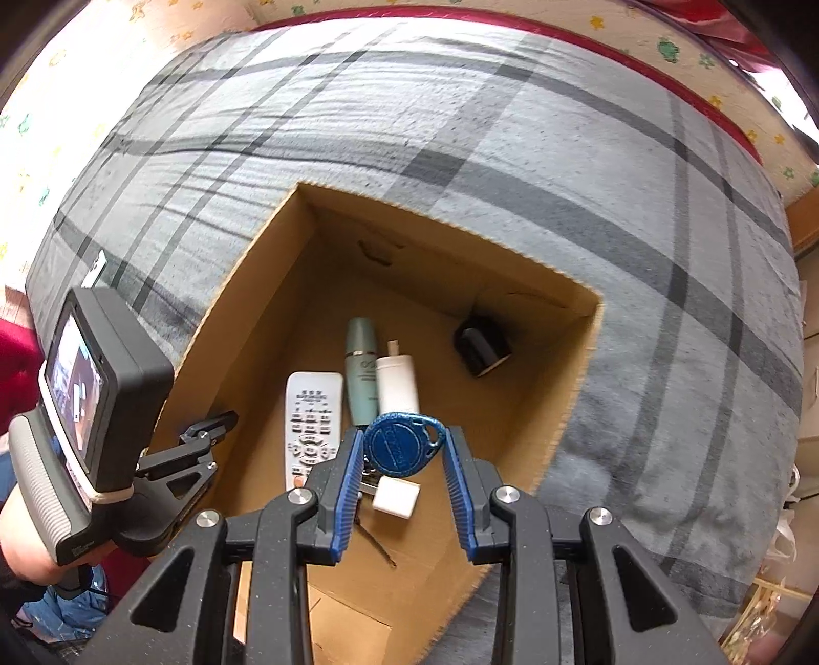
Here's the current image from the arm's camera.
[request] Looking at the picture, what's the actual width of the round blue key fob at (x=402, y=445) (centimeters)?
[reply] 2.8 centimeters
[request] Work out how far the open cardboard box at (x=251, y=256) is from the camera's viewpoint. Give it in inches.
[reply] 7.3 inches
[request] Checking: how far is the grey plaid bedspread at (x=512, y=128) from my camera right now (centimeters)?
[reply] 31.3 centimeters
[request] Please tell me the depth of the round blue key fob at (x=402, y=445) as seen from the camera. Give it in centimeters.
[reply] 11.5 centimeters
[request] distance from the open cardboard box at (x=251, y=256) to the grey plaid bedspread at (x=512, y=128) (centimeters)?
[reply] 35.5 centimeters
